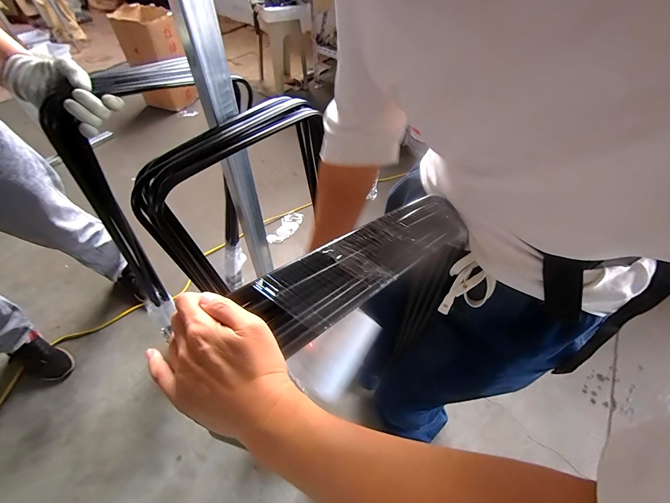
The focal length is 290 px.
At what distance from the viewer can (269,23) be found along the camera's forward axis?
6.864ft

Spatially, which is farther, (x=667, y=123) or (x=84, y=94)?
(x=84, y=94)

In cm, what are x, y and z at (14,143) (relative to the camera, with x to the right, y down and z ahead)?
(-74.8, -25.3, 68.1)

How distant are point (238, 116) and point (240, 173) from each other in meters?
0.140

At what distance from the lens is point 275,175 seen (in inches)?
64.87

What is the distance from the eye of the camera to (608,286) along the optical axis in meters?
0.288

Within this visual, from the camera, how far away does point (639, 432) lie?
0.134m

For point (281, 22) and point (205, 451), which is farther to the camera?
point (281, 22)

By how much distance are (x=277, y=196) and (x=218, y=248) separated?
539mm

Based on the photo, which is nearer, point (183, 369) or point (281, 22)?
point (183, 369)

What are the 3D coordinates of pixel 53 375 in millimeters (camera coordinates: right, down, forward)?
(-940, 415, 974)

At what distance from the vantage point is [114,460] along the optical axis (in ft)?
2.792

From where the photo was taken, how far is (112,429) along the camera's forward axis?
899 mm

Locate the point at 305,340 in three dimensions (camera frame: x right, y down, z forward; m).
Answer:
(-0.025, 0.075, 0.246)

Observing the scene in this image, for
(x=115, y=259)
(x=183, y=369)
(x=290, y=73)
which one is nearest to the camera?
(x=183, y=369)

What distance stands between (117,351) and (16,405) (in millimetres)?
294

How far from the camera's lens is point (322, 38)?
2.266 m

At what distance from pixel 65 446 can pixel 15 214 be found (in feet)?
2.247

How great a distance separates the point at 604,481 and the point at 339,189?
1.055 feet

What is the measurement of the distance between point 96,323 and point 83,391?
0.899ft

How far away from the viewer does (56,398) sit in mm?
943

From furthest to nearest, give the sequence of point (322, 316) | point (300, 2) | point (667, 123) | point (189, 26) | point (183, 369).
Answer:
1. point (300, 2)
2. point (189, 26)
3. point (322, 316)
4. point (183, 369)
5. point (667, 123)

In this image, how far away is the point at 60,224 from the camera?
31.55 inches
